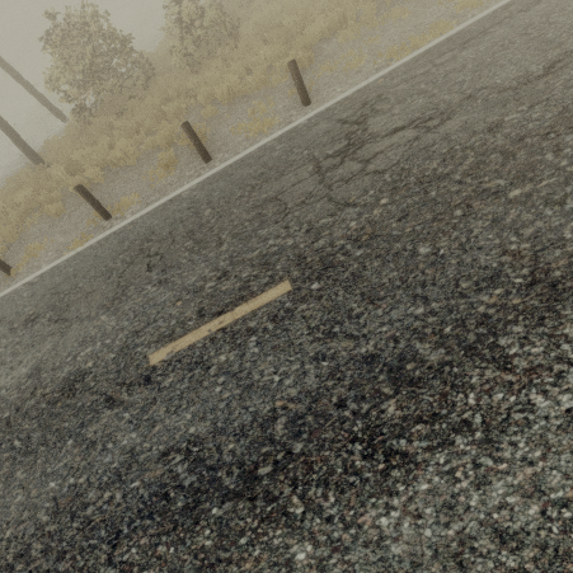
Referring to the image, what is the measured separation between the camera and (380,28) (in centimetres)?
896

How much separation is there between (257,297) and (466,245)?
2.69 metres

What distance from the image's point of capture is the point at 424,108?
6548 mm

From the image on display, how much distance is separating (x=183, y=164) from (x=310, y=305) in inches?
210

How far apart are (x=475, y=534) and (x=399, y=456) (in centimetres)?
76

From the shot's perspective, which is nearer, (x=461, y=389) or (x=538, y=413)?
(x=538, y=413)

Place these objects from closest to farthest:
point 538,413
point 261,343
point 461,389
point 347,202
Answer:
point 538,413 < point 461,389 < point 261,343 < point 347,202

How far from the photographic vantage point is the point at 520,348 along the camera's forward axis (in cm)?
421

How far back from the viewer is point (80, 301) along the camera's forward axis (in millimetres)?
7032

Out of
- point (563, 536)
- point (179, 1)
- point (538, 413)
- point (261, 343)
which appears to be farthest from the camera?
point (179, 1)

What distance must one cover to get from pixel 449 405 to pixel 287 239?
9.88 feet

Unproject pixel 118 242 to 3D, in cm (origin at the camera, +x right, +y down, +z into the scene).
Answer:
(-331, -89, 771)

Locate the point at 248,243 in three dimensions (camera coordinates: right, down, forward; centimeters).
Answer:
(-61, -70, 628)

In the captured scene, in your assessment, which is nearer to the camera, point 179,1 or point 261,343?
point 261,343

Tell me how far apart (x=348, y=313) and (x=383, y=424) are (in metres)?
1.29

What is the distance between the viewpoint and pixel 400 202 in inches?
222

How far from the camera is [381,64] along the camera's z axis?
319 inches

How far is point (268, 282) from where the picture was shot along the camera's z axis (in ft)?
18.7

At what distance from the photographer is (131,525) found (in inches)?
181

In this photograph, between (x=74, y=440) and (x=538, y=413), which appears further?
(x=74, y=440)

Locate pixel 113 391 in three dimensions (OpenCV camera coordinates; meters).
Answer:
(-2.39, 1.43, 5.63)

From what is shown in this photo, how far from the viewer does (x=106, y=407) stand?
5.54 meters
